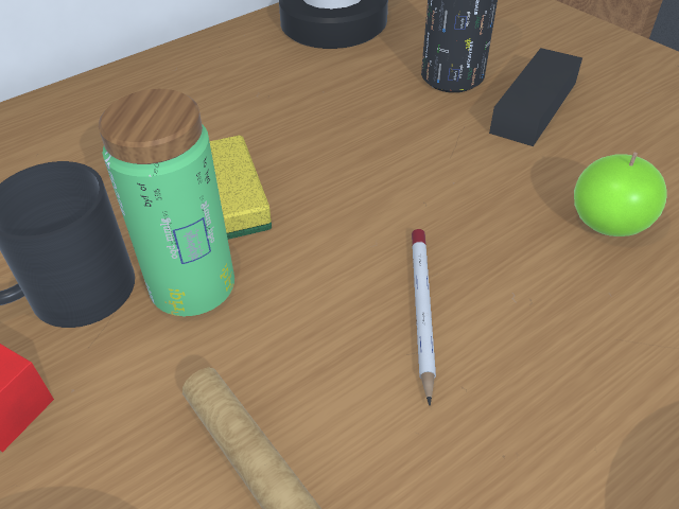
The distance between the lens and the spot at (186, 506) is 36 cm.
The camera sees the pen at (423, 313) at a depth of 44 cm.
The depth at the jar at (169, 198) is 37 cm.
The depth of the spot at (476, 20) exceeds that of the spot at (303, 257) by 10 cm.
